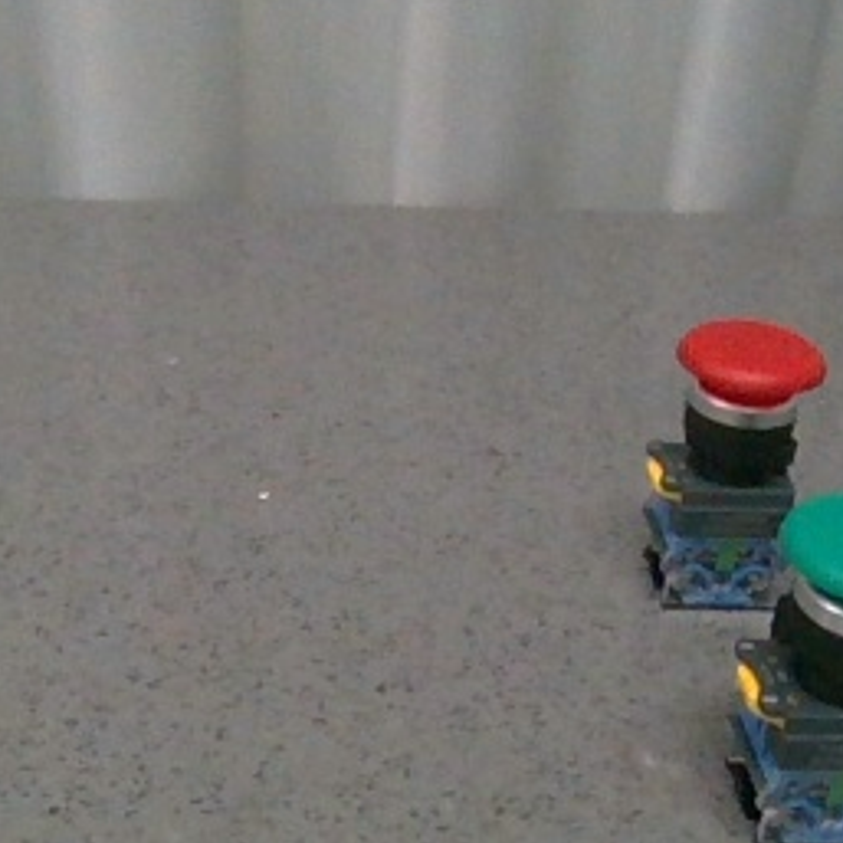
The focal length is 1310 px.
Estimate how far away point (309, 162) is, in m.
0.684
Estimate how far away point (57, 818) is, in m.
0.297
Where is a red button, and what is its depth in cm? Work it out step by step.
Pixel: (746, 362)
Edge pixels: (683, 364), (824, 364)
Size in the image = 824 - 683 = 141 px
True size ≈ 3.6 cm
Distance = focal length * true size / size in the image = 1310 * 3.6 / 141 = 33.4 cm
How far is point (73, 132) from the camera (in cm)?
65.8
